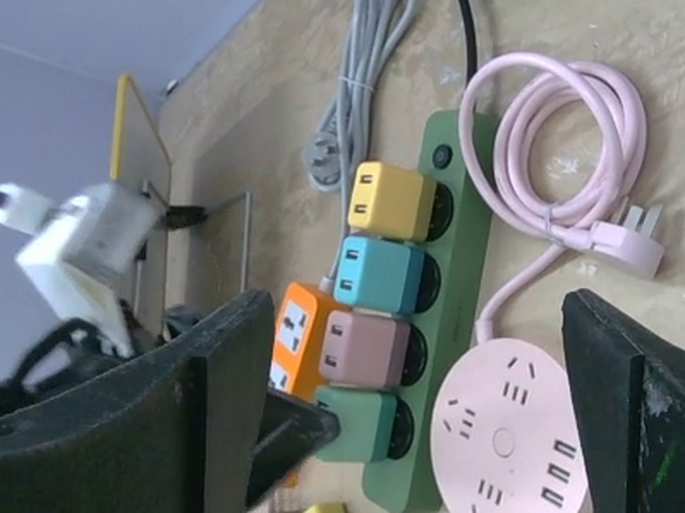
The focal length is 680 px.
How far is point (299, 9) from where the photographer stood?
0.670 metres

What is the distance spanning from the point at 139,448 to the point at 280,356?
0.451 m

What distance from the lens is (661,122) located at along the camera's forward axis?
0.327 m

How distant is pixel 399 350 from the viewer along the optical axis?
0.404 metres

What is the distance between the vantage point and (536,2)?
411mm

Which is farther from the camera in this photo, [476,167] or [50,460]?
[476,167]

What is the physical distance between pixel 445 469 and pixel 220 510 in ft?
0.920

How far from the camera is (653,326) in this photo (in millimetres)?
315

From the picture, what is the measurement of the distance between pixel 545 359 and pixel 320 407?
12.2 centimetres

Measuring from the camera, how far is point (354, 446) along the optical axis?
39.3cm

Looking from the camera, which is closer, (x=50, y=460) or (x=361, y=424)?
(x=50, y=460)

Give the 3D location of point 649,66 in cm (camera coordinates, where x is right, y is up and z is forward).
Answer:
(16.3, 10.1, 33.7)

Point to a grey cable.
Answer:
[363,71]

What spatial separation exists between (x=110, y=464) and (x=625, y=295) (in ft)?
0.999

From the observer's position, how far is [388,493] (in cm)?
40.9

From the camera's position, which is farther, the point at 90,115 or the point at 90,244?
the point at 90,115

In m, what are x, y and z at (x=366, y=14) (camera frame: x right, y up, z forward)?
(0.019, 0.185, 0.511)

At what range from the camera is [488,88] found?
0.434 meters
